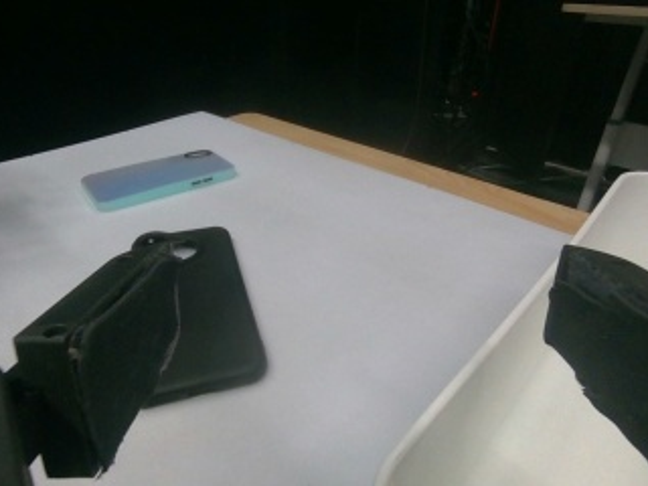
<question>I'd like the distance from the camera to point (225,63). Report lengths in mm.</question>
<answer>1421</answer>
<question>Please report the distance between the lens and point (588,193). Report lengths in mm.</question>
<answer>1557</answer>
<question>Does point (276,65) lie farther from the camera than point (399,448)?</question>
<answer>Yep.</answer>
<question>Camera distance of point (120,361), in mm?</question>
<answer>70</answer>
<question>How far away from the viewer does point (201,152) sit, in mm?</question>
<answer>510</answer>
<question>how far is it point (276,65) to point (130,270)
Report lengths in mm.</question>
<answer>1636</answer>
